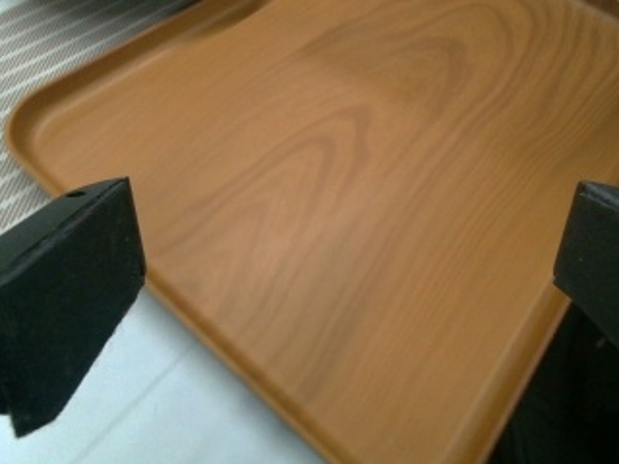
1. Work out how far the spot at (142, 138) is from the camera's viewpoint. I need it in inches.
It's about 8.6in away.
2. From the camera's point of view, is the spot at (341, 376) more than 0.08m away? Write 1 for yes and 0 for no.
1
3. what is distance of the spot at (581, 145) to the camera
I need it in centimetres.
It's about 24.4cm away.
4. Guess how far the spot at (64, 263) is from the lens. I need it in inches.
2.6in or so.
